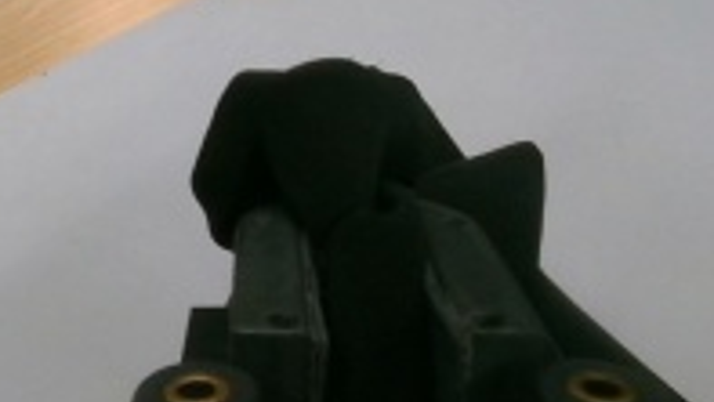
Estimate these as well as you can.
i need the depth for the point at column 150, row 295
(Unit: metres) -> 0.310 metres or so.
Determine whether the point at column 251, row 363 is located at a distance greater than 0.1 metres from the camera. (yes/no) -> No.
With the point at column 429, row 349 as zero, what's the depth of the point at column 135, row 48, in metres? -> 0.312 metres, approximately.
